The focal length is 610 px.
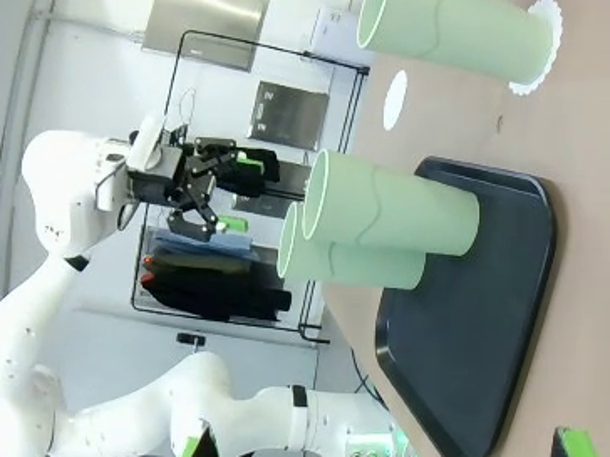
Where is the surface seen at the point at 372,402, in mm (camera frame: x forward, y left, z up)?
(1035, -116, -306)

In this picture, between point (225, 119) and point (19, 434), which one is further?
point (225, 119)

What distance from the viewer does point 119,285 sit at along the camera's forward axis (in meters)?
4.284

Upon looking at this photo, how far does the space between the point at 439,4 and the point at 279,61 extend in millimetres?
3908

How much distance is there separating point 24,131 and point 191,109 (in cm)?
121.1

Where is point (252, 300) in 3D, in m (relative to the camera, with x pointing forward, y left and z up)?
(4.300, 0.380, -0.508)

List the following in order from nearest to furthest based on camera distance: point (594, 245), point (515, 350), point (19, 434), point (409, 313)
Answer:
1. point (594, 245)
2. point (515, 350)
3. point (409, 313)
4. point (19, 434)

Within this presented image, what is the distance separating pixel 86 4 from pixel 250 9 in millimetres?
1188

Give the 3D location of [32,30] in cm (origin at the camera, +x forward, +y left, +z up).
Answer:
(371.9, 186.4, 135.0)

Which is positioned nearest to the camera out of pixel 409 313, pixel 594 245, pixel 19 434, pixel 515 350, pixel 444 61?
pixel 594 245

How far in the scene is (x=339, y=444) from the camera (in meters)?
0.992

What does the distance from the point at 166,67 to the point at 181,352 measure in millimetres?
2036

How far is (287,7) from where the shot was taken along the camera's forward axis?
419.0 cm

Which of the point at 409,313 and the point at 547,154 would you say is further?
the point at 409,313

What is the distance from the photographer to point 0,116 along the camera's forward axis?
3.597 meters

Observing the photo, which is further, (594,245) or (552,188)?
(552,188)

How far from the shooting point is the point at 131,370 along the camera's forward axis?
169.34 inches

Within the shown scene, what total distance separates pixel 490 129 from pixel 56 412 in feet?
2.605

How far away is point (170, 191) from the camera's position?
793mm

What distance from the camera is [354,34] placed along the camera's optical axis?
4.183 meters

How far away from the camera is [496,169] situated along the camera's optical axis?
1.717 feet

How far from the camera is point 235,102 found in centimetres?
418.9

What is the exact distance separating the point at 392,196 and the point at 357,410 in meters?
0.584
